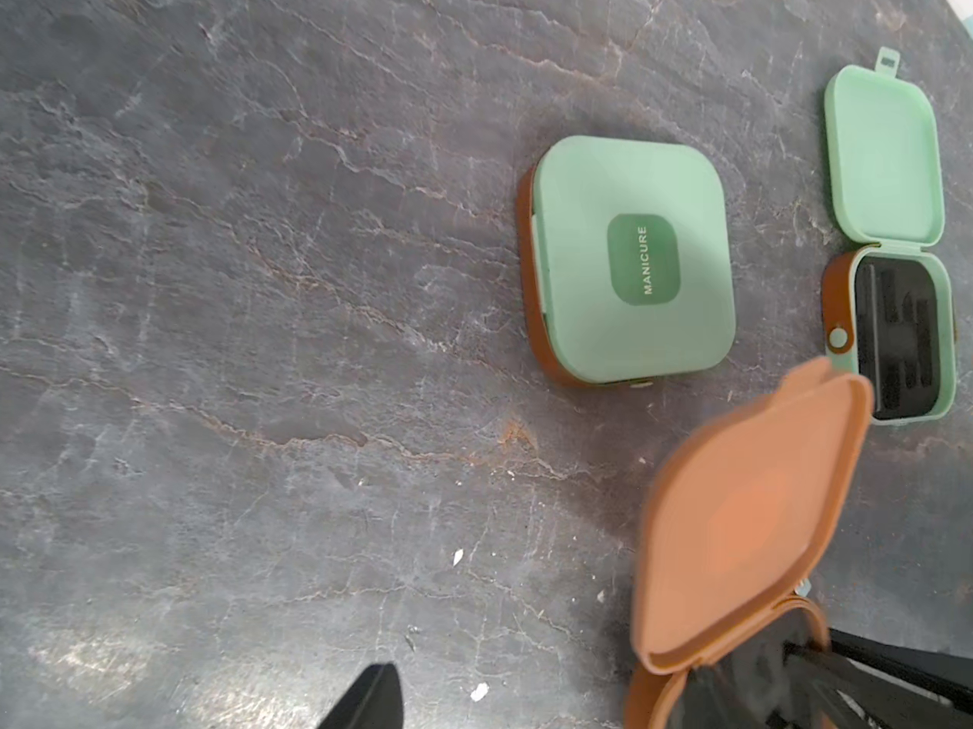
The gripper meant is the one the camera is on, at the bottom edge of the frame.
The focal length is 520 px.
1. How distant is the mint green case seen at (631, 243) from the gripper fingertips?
0.198 m.
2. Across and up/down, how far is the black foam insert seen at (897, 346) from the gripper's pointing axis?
Right: 0.244 m / down: 0.036 m.
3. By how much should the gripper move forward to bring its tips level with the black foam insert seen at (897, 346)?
0.265 m.
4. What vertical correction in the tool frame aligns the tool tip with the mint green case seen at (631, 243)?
Up: 0.042 m.
